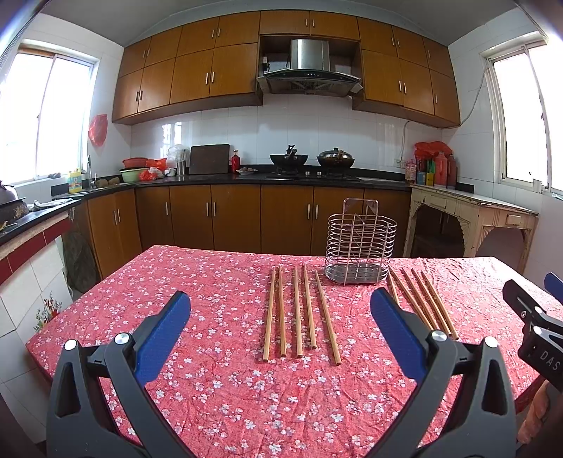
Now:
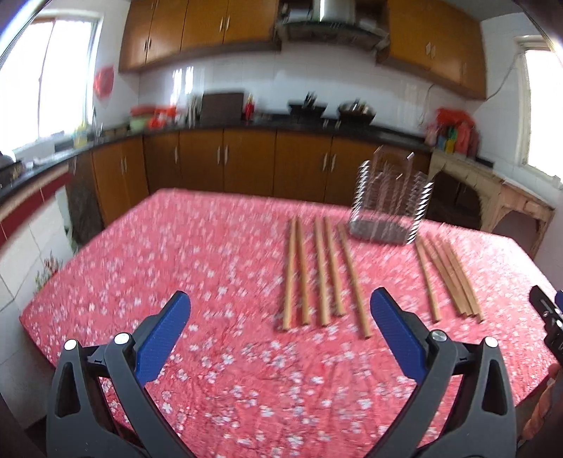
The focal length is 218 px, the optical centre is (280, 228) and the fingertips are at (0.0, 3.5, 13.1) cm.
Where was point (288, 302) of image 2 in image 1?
[268, 339]
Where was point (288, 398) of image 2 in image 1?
[268, 414]
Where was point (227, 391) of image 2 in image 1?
[216, 408]
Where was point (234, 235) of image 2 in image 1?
[221, 286]
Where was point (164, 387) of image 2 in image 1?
[164, 406]
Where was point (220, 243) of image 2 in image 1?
[209, 293]
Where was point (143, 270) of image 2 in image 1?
[143, 315]
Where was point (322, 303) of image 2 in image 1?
[297, 339]
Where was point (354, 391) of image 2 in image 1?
[327, 408]
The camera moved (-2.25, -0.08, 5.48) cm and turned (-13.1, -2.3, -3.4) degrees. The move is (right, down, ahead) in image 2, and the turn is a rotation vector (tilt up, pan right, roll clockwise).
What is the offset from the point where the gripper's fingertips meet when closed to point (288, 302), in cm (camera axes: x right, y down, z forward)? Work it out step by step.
In image 1: (268, 339)
Lens distortion: too large to triangulate
Depth by eye ≈ 24.8 cm
Right of the camera ≈ 0.9 cm
Down from the camera ≈ 8.7 cm
From the fingertips = (right, down, depth) − fingertips = (0.9, 8.7, 24.8) − (0.0, 3.5, 13.1) = (0.9, 5.2, 11.7) cm
Would the fingertips close on that exact spot? no
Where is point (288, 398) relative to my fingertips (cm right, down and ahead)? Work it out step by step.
In image 1: (268, 414)
Lens distortion: too large to triangulate
Depth by eye ≈ 14.9 cm
Right of the camera ≈ 0.7 cm
Down from the camera ≈ 15.0 cm
From the fingertips = (right, down, depth) − fingertips = (0.7, 15.0, 14.9) − (0.0, 3.5, 13.1) = (0.7, 11.5, 1.8) cm
Would the fingertips close on that exact spot? no
